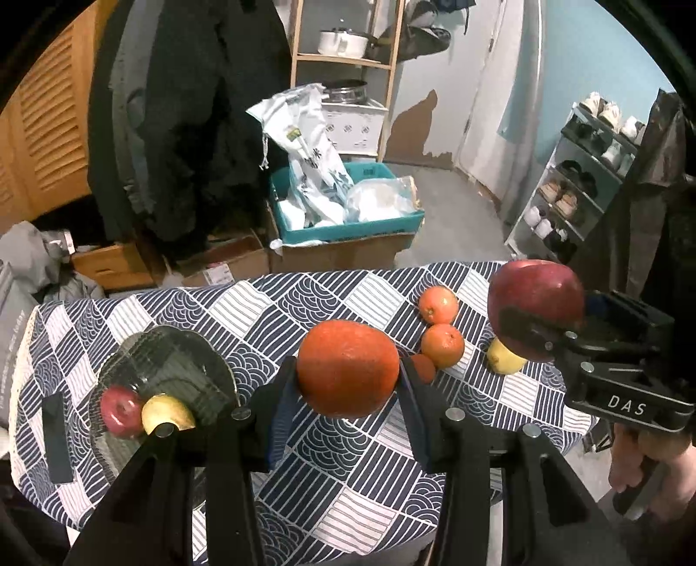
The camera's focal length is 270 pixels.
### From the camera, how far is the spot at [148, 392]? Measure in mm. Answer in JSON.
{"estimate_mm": 280}

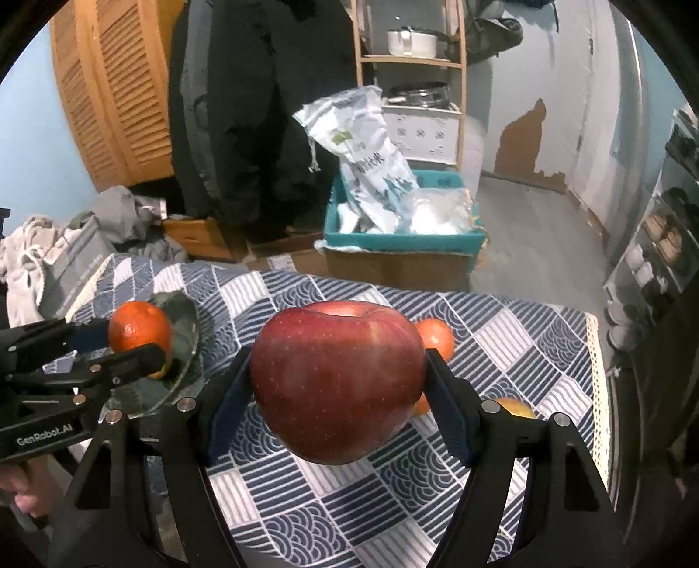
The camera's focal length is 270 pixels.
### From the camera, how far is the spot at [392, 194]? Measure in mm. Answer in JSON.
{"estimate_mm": 574}

